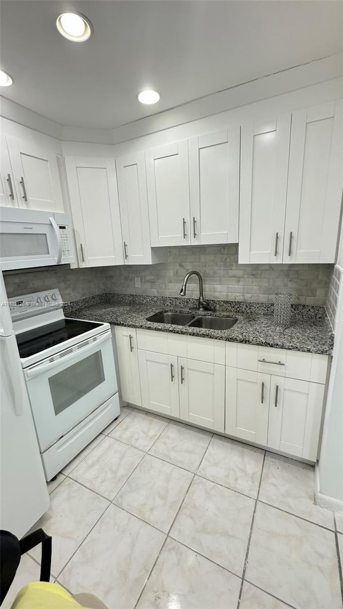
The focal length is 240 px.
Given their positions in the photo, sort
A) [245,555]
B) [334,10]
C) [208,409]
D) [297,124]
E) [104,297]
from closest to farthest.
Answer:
[334,10] → [245,555] → [297,124] → [208,409] → [104,297]

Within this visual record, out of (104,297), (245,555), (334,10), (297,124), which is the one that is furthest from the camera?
(104,297)

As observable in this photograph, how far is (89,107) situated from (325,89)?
4.91 ft

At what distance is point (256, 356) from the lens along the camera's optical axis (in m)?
1.59

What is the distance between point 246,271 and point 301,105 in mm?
1113

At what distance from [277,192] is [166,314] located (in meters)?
1.37

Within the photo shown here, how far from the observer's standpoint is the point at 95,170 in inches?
81.5

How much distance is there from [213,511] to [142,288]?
6.32 feet

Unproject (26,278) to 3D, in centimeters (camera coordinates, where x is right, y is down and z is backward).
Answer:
(-123, -23, -205)

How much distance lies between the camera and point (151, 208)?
202cm

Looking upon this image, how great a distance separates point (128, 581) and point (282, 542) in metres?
0.79

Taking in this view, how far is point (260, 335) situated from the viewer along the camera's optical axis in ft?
5.26

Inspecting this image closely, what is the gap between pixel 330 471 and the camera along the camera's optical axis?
137 cm

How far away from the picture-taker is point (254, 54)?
1.28 m

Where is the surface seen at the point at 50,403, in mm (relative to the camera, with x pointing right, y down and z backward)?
(-784, 639, -1559)

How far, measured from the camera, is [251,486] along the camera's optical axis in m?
1.55

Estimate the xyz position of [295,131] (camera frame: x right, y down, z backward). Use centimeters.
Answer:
(75, -105, -146)

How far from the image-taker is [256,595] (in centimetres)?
108

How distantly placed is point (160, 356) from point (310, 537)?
134 cm

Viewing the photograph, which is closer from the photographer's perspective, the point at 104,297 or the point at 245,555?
the point at 245,555

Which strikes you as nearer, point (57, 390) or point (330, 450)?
point (330, 450)

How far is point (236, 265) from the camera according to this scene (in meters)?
2.12

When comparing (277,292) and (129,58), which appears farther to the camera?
(277,292)
